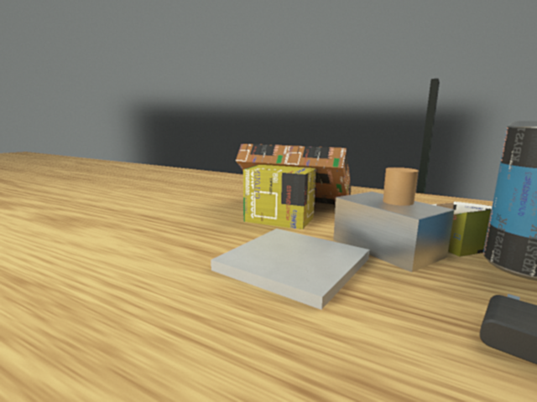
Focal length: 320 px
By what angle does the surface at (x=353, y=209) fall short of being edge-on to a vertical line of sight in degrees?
0°
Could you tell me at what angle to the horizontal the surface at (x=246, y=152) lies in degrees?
52°
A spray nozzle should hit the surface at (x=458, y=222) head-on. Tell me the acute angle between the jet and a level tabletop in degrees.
0°
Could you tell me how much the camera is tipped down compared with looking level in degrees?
14°
